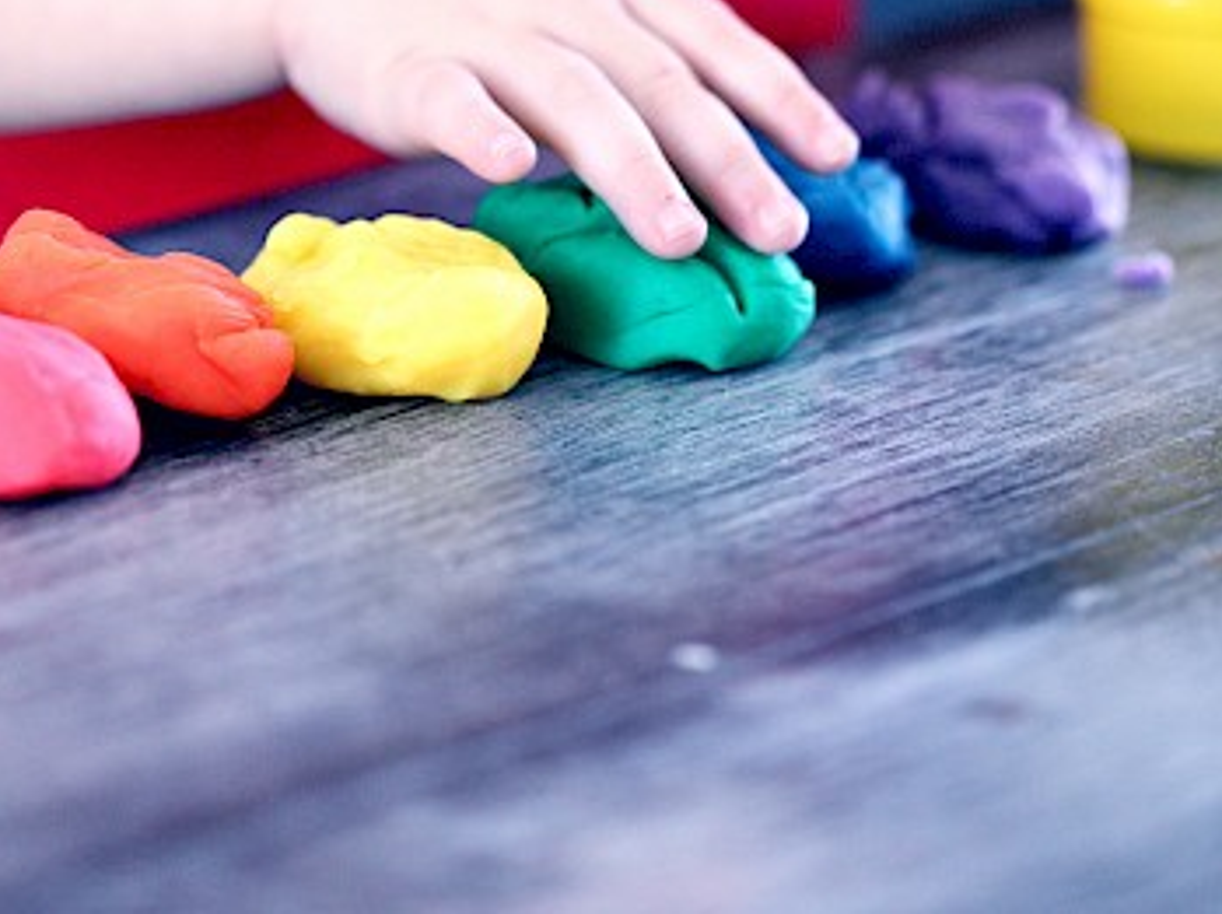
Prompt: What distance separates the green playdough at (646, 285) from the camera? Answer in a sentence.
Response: The estimated depth of the green playdough at (646, 285) from the camera is 79.4 centimetres.

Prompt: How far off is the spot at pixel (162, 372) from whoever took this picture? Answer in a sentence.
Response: From the viewpoint of this photo, the spot at pixel (162, 372) is 76.3 centimetres away.

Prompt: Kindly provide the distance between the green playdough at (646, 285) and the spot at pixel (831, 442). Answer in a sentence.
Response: The vector from the green playdough at (646, 285) to the spot at pixel (831, 442) has a length of 5.1 centimetres.

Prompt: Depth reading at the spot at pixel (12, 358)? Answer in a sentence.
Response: In this image, the depth of the spot at pixel (12, 358) is roughly 74.3 centimetres.

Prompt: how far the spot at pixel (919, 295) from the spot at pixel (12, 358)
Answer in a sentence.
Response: The direct distance between the spot at pixel (919, 295) and the spot at pixel (12, 358) works out to 19.4 centimetres.

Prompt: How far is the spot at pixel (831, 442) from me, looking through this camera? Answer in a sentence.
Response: The spot at pixel (831, 442) lies at roughly 76.6 centimetres from the camera.

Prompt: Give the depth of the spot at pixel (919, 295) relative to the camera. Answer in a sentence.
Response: The spot at pixel (919, 295) sits 84.3 centimetres from the camera.

